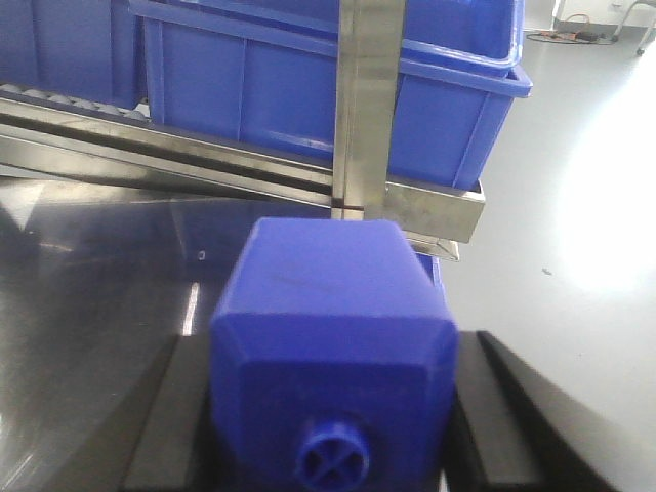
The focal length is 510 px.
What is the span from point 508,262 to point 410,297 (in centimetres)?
172.6

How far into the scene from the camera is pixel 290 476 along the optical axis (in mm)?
83

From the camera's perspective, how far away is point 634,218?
196.8 cm

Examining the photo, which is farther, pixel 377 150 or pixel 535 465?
pixel 377 150

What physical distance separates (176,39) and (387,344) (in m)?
0.61

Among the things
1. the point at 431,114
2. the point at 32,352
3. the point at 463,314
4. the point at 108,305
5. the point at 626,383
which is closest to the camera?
the point at 32,352

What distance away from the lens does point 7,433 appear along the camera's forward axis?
35.0 cm

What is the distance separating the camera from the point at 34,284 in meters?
0.48

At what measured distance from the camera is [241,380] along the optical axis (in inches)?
2.95

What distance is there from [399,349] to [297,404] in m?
0.02

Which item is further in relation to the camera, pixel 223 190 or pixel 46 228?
pixel 223 190

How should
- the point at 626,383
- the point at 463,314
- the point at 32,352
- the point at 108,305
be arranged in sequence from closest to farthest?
the point at 32,352, the point at 108,305, the point at 626,383, the point at 463,314

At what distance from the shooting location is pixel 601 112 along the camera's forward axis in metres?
2.88

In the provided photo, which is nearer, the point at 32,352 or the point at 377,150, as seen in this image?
the point at 32,352

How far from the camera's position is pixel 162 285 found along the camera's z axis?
1.589 feet

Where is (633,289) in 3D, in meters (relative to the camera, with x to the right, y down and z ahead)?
(0.968, 0.192, 1.625)

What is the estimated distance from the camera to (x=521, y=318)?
1495 millimetres

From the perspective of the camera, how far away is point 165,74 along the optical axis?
0.63 meters

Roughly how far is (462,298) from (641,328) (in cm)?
50.1

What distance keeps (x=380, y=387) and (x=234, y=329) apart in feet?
0.08

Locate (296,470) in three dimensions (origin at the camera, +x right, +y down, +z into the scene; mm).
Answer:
(-5, 38, 80)

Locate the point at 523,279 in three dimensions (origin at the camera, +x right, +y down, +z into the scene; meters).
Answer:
(0.624, 0.161, 1.635)

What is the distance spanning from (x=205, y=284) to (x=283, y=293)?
1.372 ft
